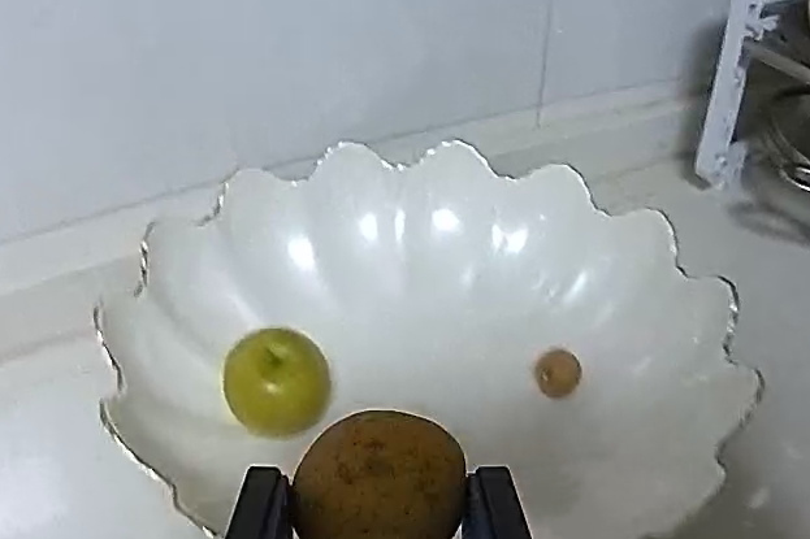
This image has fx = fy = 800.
In the robot's view, is the green fruit seen at x=277, y=378 narrower than 4.4 inches? Yes
What horizontal direction, left or right, takes the round brown fruit seen at x=380, y=495 to the white scalloped bowl seen at x=657, y=300 in this picture? Right
Does moving the white scalloped bowl seen at x=657, y=300 to where the round brown fruit seen at x=380, y=495 is mean moving it farther from the camera or closer to the camera? Closer
which way does the white scalloped bowl seen at x=657, y=300 move in the image to get to the round brown fruit seen at x=380, y=495, up or down? Down
